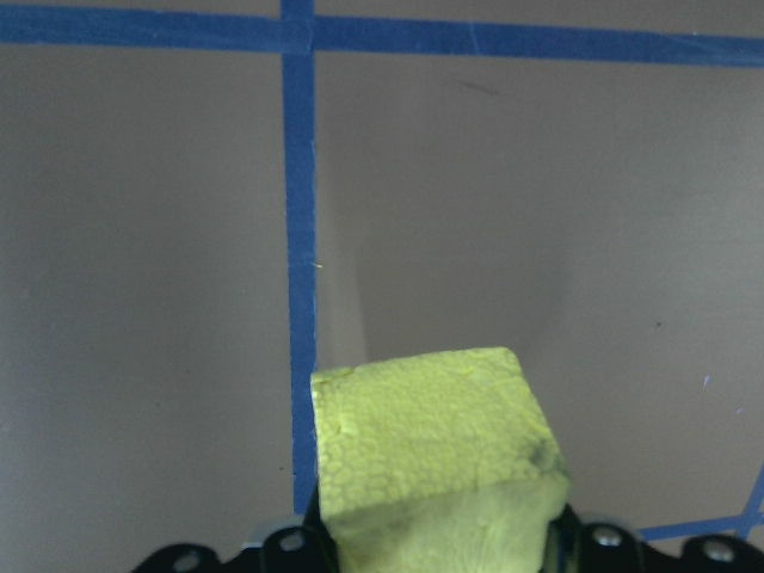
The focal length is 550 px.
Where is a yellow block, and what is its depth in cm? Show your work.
Pixel: (444, 476)
Edge pixels: (319, 474), (561, 456)
Size in pixels = sqrt((561 - 319)^2 + (474 - 456)^2) = 243 px
True size ≈ 5.3 cm
Depth = focal length * true size / size in pixels = 550 * 5.3 / 243 = 12.0 cm
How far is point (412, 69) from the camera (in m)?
0.183
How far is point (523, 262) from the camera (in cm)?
21.9
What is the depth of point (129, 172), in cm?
18.0
